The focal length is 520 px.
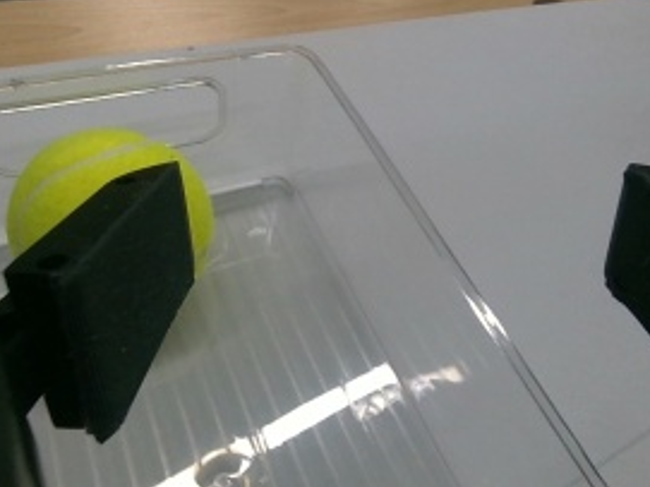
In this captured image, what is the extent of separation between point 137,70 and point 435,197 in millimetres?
151

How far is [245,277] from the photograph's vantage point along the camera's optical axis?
0.220 m

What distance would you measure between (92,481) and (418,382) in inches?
4.61

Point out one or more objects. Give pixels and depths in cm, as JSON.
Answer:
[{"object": "ball", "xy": [68, 183], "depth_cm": 16.8}, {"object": "tray", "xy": [387, 310], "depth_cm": 21.8}]

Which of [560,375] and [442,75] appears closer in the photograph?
[560,375]

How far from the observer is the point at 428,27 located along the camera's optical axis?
1.185 ft

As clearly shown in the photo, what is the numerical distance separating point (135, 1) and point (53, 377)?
0.366 m

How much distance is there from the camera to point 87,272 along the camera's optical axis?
0.230 feet

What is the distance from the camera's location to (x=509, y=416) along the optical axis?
0.495 feet

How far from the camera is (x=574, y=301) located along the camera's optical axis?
244mm

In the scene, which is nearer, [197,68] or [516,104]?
[197,68]

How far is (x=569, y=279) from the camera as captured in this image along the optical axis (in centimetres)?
25.1

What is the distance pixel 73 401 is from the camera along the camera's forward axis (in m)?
0.074

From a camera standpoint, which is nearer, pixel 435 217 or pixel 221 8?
pixel 435 217

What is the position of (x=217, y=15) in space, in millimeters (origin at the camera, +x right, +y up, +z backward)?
(-76, 162, -374)

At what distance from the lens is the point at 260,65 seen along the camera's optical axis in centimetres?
20.6

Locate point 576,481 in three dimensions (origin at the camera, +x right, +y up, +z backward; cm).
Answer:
(6.3, -5.9, -12.5)

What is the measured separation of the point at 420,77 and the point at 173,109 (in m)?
0.168
